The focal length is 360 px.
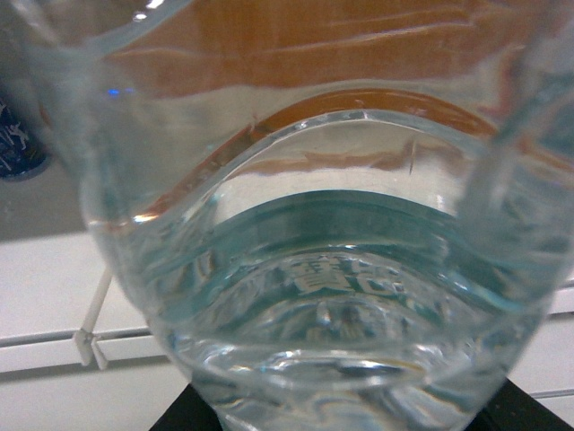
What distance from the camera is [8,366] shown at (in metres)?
0.32

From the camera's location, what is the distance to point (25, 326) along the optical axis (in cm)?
32.6

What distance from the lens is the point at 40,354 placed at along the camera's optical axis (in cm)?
31.9

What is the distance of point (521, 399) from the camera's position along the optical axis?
6.6 centimetres

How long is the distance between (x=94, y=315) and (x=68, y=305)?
32mm

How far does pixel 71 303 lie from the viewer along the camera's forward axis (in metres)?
0.34

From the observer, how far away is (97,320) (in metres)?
0.33

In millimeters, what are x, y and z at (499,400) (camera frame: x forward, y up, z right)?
(65, -33, 37)

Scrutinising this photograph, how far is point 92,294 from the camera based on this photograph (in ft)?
1.14

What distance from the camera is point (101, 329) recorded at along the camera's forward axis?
1.059ft

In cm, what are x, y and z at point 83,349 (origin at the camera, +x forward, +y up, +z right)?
(32.1, -11.4, -19.1)
